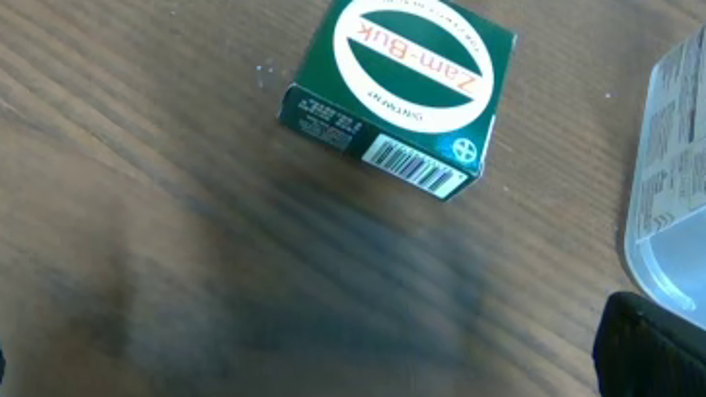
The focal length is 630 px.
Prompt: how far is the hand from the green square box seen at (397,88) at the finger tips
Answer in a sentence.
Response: The distance separating the green square box seen at (397,88) from the fingertips is 4.7 in.

